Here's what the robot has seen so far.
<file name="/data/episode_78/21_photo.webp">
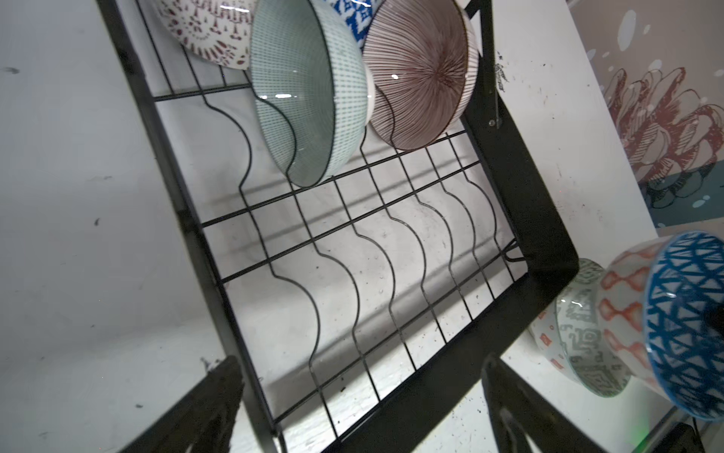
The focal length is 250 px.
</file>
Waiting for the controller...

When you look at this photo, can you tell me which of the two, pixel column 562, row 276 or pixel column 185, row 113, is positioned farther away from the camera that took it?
It's pixel column 562, row 276.
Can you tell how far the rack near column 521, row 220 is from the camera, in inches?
It's about 10.3 inches away.
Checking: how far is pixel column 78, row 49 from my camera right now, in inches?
7.2 inches from the camera.
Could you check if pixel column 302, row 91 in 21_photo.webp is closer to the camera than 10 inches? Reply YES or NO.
YES
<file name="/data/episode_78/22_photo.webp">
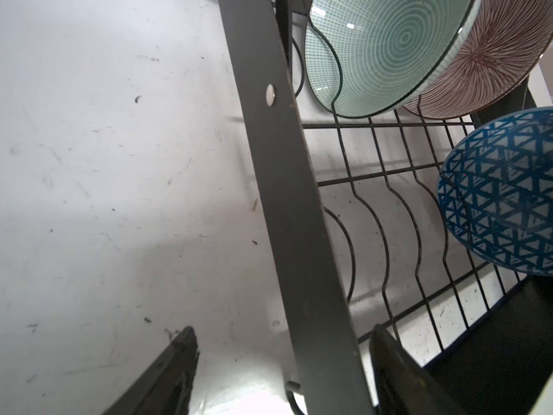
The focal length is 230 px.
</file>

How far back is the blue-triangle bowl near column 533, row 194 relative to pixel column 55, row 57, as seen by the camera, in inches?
By about 1.5 inches.
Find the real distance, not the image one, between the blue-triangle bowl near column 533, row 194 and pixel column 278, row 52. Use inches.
7.9 inches
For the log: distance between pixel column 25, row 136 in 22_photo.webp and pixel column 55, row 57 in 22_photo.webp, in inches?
Estimated: 1.7 inches.
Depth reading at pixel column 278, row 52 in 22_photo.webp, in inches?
The camera is 3.5 inches from pixel column 278, row 52 in 22_photo.webp.
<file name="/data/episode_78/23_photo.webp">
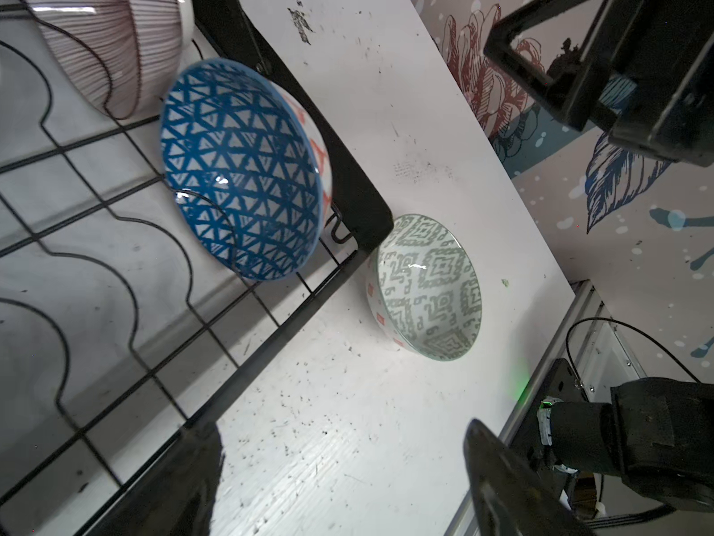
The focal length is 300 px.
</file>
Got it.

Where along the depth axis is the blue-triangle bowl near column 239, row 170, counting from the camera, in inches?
Maybe 8.4 inches.
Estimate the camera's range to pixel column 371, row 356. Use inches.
10.6 inches.
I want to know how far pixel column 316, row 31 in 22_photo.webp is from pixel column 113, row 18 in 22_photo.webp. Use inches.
It comes to 5.3 inches.
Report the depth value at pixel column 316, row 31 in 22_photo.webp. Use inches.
It's 6.8 inches away.
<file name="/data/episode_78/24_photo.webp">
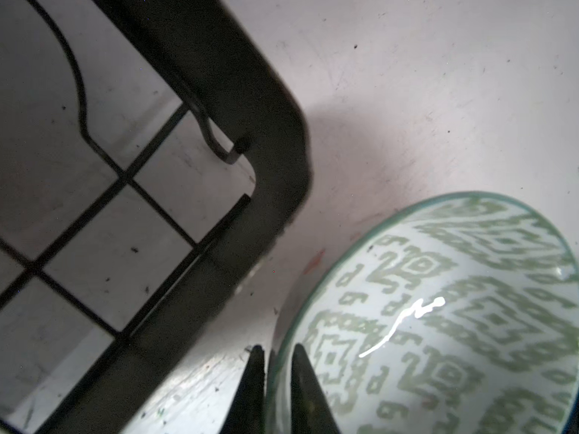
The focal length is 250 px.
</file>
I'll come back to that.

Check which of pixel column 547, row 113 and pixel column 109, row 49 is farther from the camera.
Pixel column 547, row 113 is more distant.
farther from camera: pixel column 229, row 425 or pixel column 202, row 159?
Farther: pixel column 202, row 159
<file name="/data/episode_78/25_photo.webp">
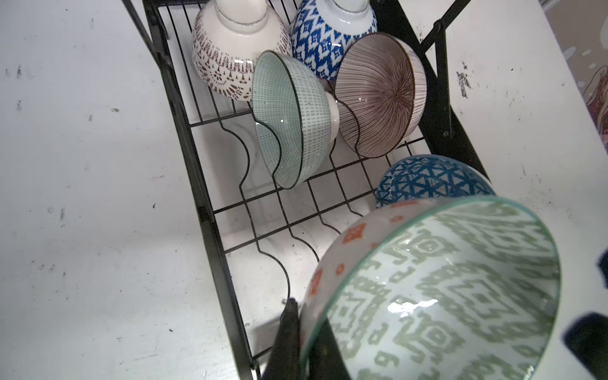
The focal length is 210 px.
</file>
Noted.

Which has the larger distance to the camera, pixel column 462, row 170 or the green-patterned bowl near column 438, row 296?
Pixel column 462, row 170 is the more distant one.
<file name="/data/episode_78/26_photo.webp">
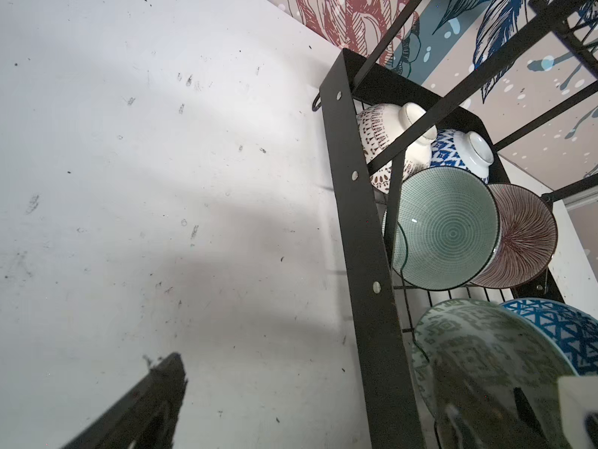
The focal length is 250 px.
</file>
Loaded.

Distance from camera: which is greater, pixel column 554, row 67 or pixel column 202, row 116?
Pixel column 554, row 67 sits farther back.
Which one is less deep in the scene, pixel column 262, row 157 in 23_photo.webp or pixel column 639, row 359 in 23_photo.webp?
Pretty sure it's pixel column 262, row 157 in 23_photo.webp.
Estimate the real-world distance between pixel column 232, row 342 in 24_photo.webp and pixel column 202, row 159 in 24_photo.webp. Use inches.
Estimated: 3.1 inches.
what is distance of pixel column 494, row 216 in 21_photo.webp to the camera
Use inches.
Looks like 11.4 inches.
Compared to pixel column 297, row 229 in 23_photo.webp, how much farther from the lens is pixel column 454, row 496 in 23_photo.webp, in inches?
by 2.5 inches
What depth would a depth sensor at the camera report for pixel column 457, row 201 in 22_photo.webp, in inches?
Maybe 7.9 inches.
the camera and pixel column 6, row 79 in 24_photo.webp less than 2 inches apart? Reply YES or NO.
NO
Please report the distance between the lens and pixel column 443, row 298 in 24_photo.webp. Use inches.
I'd estimate 5.2 inches.
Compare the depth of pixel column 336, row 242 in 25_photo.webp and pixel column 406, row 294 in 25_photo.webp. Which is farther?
I think pixel column 406, row 294 in 25_photo.webp.
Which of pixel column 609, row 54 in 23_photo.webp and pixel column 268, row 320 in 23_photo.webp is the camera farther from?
Pixel column 268, row 320 in 23_photo.webp.
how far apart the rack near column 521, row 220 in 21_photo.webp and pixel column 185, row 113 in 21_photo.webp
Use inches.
The distance is about 12.5 inches.
